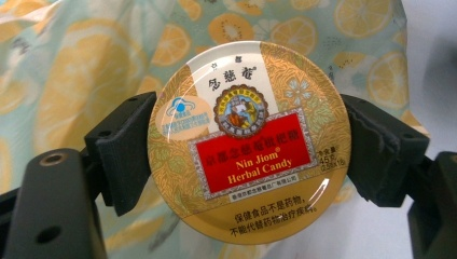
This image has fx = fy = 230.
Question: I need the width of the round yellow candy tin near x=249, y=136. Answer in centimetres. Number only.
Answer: 6.3

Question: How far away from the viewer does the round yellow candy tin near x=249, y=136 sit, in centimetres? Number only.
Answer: 7.1

